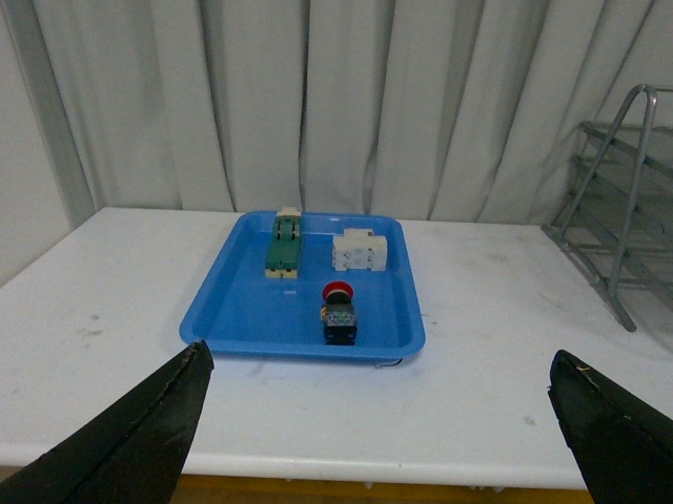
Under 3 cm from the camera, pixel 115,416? nope
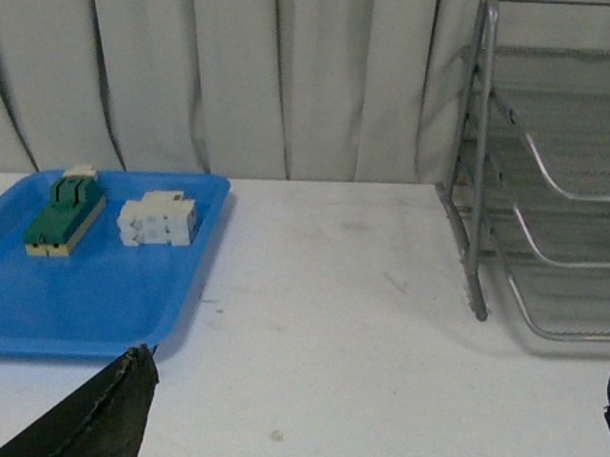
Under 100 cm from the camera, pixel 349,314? yep
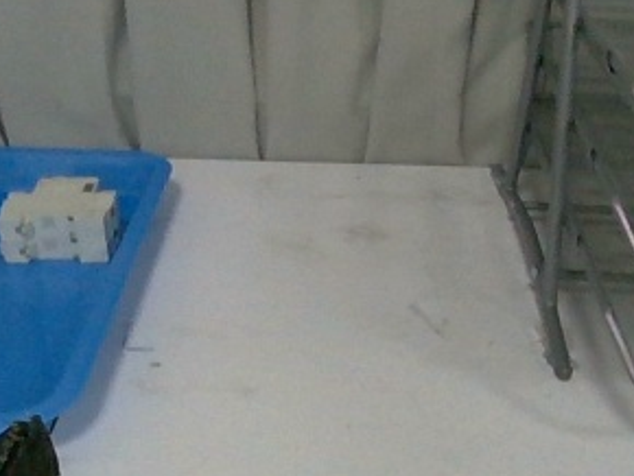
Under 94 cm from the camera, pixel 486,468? yep
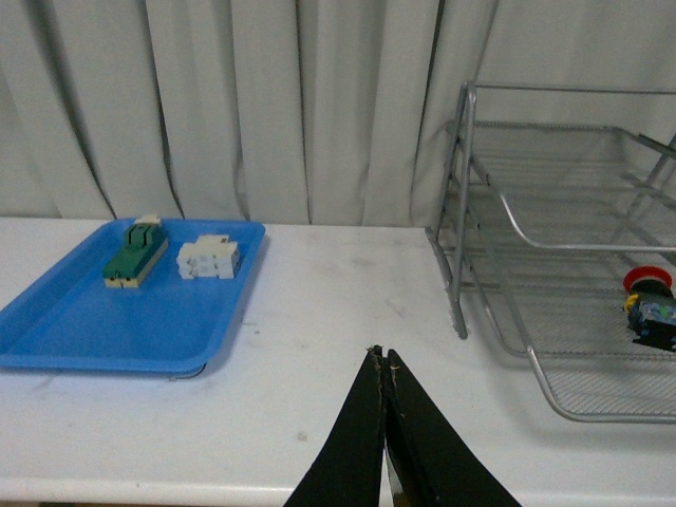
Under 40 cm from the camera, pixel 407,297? nope
